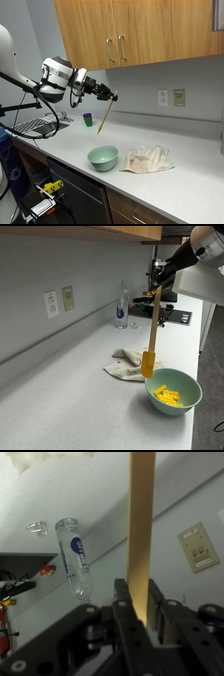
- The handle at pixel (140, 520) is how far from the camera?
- I'd estimate 5.7 in.
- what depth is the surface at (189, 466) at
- Its depth is about 23.8 in.
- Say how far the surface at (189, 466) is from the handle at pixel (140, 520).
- Best guess: 21.4 in.
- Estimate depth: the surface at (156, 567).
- About 27.3 in from the camera.
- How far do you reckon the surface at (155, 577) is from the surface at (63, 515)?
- ~13.7 in
